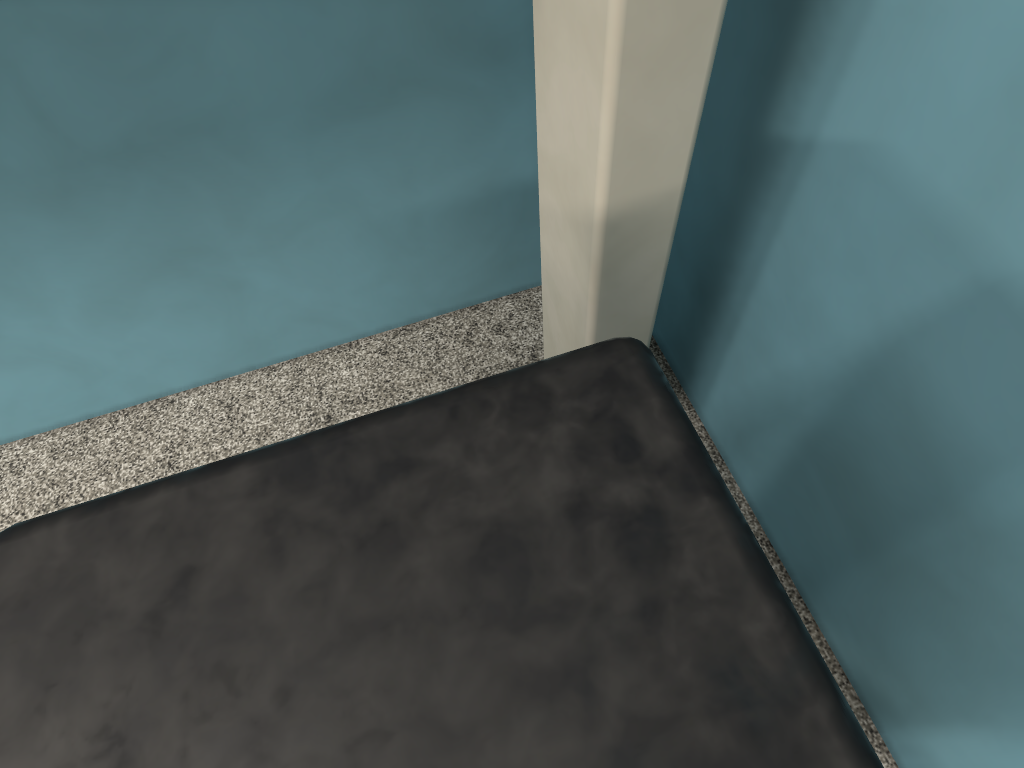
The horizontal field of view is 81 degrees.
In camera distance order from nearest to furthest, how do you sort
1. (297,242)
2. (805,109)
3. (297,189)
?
(805,109)
(297,189)
(297,242)

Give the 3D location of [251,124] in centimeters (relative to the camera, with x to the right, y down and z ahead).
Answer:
(-69.6, -69.3, 161.2)

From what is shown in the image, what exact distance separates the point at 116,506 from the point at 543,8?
3.247 ft

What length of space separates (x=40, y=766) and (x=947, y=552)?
1411mm

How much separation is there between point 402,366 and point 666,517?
6.540 feet

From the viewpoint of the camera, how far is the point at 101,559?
0.469 metres

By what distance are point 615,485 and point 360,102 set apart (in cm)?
154.2

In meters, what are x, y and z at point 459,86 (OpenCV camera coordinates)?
(-0.149, -0.844, 1.710)

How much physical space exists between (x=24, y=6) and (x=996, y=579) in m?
2.222

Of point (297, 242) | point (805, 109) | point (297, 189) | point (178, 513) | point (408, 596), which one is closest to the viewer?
point (408, 596)

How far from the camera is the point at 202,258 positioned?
190.4 centimetres

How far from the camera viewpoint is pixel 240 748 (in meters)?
0.395

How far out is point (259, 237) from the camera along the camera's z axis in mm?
1908

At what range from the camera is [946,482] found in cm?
113.4

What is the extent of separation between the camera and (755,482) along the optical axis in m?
1.897

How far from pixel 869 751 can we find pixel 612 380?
308 mm

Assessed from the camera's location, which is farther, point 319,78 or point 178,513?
point 319,78

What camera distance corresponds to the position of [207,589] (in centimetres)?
45.1

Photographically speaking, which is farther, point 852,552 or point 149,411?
point 149,411

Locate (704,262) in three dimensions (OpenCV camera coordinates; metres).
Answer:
(0.569, -0.359, 1.784)

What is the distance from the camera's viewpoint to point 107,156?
1.562 metres

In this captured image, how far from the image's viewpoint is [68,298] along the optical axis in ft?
6.128

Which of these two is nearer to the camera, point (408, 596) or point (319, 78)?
point (408, 596)
